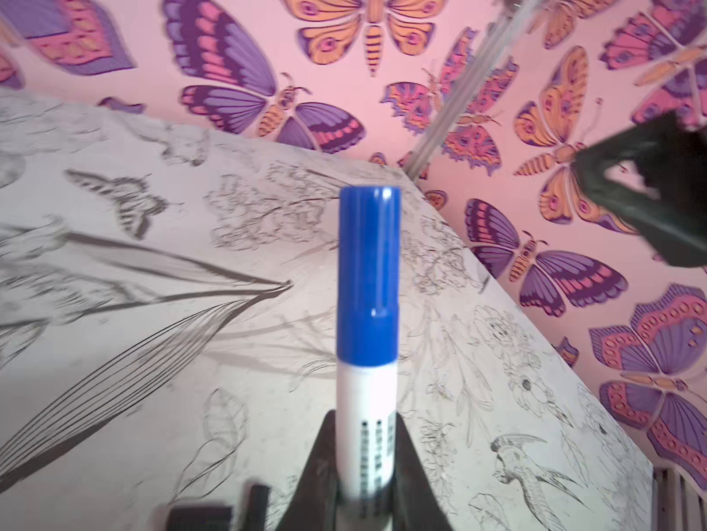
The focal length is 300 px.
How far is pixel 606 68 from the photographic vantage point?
49.6 cm

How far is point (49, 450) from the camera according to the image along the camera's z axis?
17.2 centimetres

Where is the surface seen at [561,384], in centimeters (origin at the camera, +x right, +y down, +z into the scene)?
(34.2, 18.1, 48.2)

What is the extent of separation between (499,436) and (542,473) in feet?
0.203

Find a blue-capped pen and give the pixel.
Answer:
(368,340)

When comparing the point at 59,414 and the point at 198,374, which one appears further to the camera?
the point at 198,374

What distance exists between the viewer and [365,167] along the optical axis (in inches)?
25.65

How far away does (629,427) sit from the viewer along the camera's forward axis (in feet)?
1.710

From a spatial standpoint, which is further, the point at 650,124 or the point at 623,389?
the point at 623,389

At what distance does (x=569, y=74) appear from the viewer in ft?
1.749

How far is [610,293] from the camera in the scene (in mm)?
521

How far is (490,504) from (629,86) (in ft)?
2.043

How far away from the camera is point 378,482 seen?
0.067 metres

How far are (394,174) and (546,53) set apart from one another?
0.363 meters

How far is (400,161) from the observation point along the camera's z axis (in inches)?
29.44

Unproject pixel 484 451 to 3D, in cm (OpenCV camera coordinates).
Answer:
(14.1, 18.6, 32.0)

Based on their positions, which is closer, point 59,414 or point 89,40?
point 59,414

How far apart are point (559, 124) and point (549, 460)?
0.535 meters
